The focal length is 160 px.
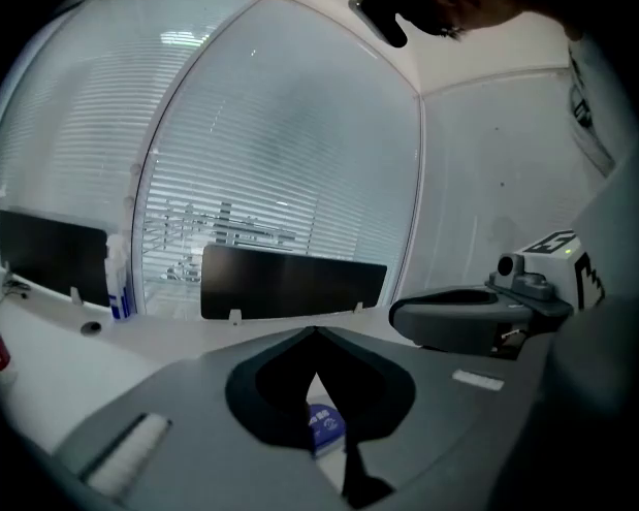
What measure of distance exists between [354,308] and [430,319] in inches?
26.77

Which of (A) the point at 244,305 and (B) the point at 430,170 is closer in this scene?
(A) the point at 244,305

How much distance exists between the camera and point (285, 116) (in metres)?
0.399

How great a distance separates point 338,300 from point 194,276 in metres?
0.526

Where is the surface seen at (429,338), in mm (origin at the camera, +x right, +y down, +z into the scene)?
(63, 47, 72)

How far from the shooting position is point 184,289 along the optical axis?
36.4 centimetres

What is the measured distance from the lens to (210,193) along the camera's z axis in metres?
0.357

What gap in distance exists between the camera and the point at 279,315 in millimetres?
511

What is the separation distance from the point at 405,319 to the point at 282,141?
0.547 m

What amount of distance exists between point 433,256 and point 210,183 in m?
1.061

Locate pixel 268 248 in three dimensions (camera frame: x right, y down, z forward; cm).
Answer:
(-15.9, -2.3, 47.4)

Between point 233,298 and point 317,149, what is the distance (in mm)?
563

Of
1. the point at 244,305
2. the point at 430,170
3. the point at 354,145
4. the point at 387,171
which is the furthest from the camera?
the point at 430,170

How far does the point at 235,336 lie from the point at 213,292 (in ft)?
0.459

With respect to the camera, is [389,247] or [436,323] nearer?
[436,323]

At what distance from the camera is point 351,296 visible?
0.673m

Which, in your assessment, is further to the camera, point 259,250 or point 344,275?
point 344,275

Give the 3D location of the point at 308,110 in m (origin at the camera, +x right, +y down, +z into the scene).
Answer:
(-0.038, -0.510, 0.428)

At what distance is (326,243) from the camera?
1.908ft

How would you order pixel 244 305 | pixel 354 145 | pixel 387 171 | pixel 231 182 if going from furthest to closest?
pixel 387 171, pixel 354 145, pixel 244 305, pixel 231 182

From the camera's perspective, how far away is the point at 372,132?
58.3cm

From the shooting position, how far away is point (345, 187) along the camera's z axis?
572 mm

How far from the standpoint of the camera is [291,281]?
505mm
